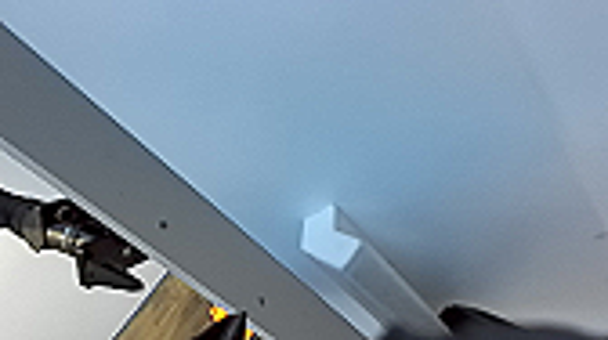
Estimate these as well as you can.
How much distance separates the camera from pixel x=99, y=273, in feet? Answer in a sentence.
The depth is 1.2 feet.

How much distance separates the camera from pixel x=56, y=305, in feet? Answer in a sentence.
The depth is 5.9 feet.

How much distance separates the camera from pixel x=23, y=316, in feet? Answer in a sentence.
The depth is 5.6 feet.

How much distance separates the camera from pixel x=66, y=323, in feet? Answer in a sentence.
The depth is 6.0 feet.

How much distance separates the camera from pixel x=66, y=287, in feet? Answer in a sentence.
The depth is 6.0 feet.

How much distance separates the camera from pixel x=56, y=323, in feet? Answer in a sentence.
The depth is 5.9 feet.

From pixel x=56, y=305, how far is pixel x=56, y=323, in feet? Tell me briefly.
~0.3 feet

